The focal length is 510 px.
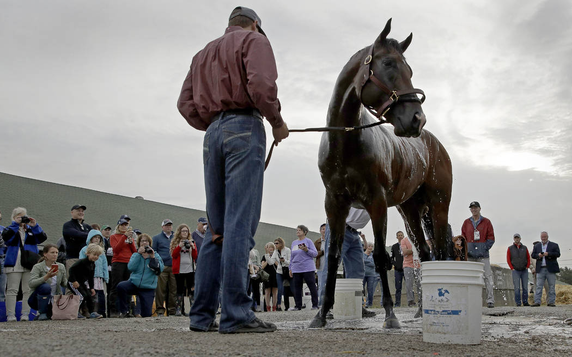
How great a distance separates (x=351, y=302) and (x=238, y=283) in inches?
108

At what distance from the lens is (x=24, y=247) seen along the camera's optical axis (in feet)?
31.8

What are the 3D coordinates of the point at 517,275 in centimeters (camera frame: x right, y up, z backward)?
(721, -302, -1588)

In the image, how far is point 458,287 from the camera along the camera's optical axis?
3.85 m

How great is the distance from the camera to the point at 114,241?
39.1ft

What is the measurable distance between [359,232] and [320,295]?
132 cm

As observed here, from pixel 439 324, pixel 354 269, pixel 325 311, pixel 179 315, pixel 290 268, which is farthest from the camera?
pixel 290 268

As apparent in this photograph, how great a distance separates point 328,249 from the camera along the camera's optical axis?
585 centimetres

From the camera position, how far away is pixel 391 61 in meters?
5.20

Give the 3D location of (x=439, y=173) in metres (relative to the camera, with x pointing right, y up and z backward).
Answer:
(2.39, 0.07, -7.94)

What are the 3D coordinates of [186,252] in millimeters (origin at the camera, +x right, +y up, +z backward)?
(-2262, -1682, -11547)

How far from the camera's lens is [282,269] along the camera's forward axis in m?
14.5

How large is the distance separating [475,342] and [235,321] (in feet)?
5.89

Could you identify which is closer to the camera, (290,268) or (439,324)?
(439,324)

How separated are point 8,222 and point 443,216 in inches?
705

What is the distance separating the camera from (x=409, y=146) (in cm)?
707

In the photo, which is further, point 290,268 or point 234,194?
point 290,268

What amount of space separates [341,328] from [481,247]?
9.29 m

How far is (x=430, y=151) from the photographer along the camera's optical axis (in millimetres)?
7910

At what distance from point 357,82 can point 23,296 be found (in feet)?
25.9

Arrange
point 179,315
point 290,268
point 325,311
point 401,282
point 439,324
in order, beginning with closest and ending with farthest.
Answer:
point 439,324 → point 325,311 → point 179,315 → point 290,268 → point 401,282

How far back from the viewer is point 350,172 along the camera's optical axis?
5531 mm

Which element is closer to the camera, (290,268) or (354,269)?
(354,269)
